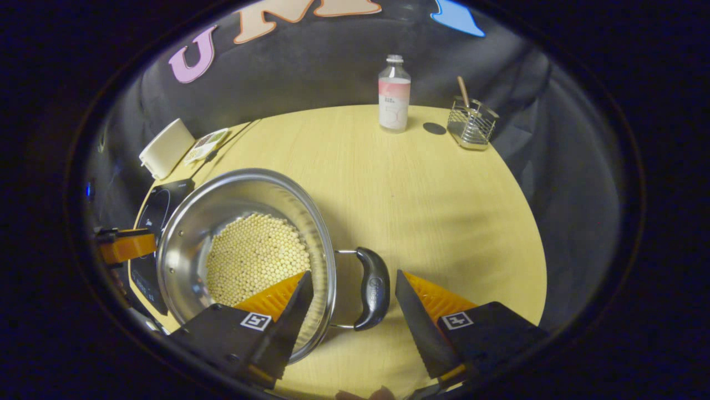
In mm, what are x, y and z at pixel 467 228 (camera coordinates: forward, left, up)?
(211, -155, -38)

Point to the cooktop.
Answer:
(155, 222)

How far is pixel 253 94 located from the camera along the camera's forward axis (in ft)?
1.203

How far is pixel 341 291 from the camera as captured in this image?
0.180 metres

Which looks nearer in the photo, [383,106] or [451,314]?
[451,314]

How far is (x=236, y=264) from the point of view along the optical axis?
197mm

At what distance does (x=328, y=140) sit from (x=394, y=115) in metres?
0.146

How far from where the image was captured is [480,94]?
1.056 feet

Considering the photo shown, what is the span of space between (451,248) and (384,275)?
120 millimetres

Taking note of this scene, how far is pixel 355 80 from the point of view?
0.363 meters

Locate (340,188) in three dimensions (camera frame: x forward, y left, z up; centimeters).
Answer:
(26.6, 2.3, 2.8)

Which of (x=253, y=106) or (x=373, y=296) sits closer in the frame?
(x=373, y=296)

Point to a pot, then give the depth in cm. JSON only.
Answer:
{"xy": [255, 255], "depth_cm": 20.5}

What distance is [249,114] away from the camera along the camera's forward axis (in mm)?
437

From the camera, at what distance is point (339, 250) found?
0.646 feet

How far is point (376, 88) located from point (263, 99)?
1.103ft

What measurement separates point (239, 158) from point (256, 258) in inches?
11.34

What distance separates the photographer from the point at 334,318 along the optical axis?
0.161 m
